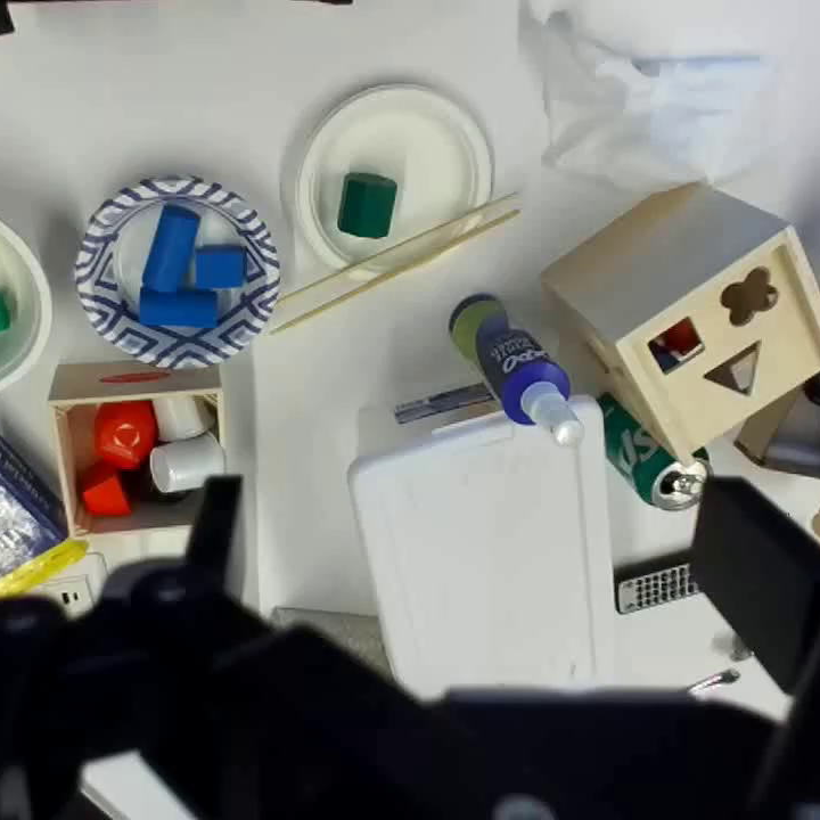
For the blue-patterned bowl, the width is 6in.
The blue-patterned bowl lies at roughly 26in from the camera.
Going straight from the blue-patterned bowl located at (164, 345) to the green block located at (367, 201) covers 8in.
